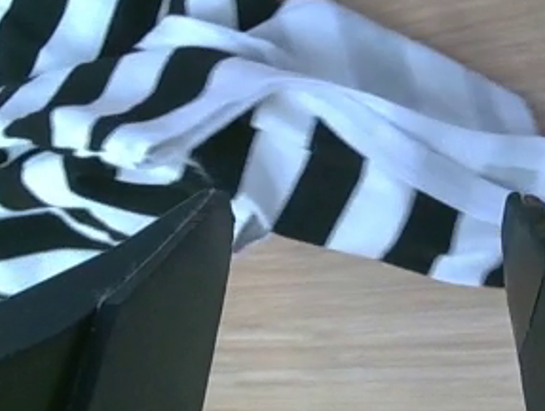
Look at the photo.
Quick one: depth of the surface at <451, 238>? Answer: It's roughly 24.7 cm from the lens.
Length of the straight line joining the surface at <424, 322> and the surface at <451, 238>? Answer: About 4.8 cm, straight-line.
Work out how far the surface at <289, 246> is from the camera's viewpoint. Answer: It's 30.8 cm away.
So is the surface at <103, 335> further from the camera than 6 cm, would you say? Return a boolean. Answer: true
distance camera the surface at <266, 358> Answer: Maybe 32.0 cm.
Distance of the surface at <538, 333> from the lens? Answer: 12.0 cm or so.
